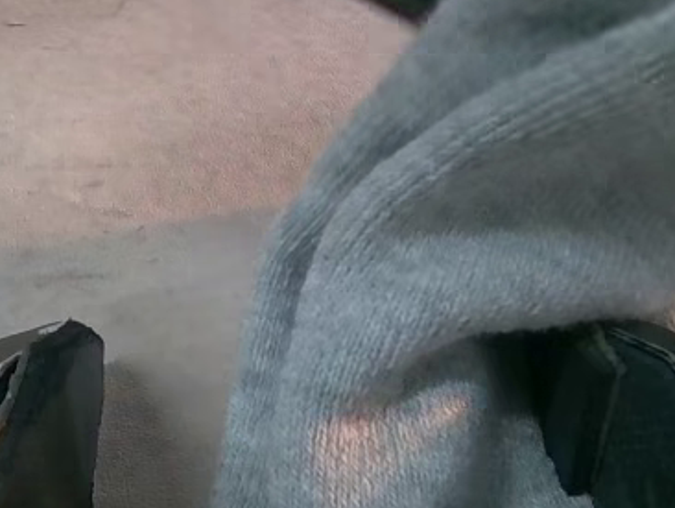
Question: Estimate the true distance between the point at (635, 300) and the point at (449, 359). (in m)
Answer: about 0.022 m

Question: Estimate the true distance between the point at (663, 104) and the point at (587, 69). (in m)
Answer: about 0.008 m

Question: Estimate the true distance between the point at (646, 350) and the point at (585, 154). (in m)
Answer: about 0.022 m

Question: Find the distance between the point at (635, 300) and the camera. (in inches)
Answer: about 3.4 in

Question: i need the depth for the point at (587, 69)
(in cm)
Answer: about 7.1 cm

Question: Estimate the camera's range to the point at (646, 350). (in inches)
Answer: about 3.2 in

